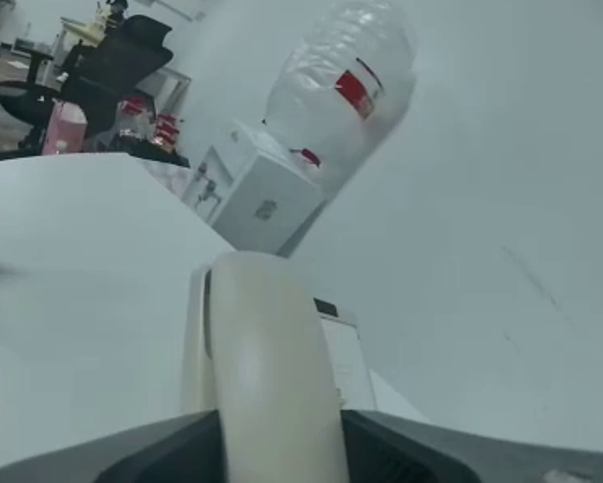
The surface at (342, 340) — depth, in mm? Approx. 187 millimeters.
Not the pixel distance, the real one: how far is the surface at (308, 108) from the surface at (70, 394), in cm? Approx. 69.3 centimeters.
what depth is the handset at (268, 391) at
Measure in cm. Approx. 7.8 centimeters.
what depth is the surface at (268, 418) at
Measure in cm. Approx. 7.1 centimeters.
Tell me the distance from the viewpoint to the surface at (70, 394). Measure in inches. Approx. 3.2 inches.
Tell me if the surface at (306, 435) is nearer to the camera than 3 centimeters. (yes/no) No.
